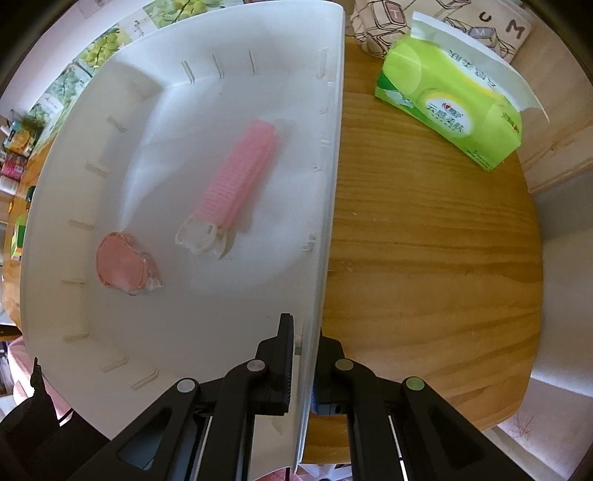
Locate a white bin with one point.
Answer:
[326,207]

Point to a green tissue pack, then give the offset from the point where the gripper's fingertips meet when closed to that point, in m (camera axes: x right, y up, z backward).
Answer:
(451,110), offset (0.121, 0.156, 0.005)

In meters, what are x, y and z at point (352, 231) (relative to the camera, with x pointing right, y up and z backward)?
(0.035, 0.019, -0.153)

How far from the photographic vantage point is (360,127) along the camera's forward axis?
164 millimetres

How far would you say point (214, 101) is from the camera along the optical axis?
0.171 metres

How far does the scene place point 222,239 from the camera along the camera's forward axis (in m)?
0.151

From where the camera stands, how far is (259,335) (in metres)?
0.144

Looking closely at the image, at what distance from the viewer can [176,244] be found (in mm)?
154

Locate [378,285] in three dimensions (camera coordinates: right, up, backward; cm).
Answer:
(5.3, -1.7, -14.8)

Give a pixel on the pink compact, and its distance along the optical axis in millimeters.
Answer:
(121, 262), 146 millimeters

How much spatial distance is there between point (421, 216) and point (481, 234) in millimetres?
66

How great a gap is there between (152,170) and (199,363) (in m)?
0.171

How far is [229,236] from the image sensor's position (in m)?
0.153

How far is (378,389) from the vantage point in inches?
2.50

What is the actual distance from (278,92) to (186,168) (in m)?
0.108

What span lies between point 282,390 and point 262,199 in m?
0.125

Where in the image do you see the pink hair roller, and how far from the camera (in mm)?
(241,173), 154 mm

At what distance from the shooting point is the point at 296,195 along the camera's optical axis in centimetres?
15.5
